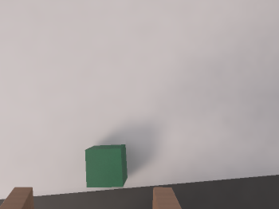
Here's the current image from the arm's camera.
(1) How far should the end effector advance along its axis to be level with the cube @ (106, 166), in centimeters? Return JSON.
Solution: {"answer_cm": 4}
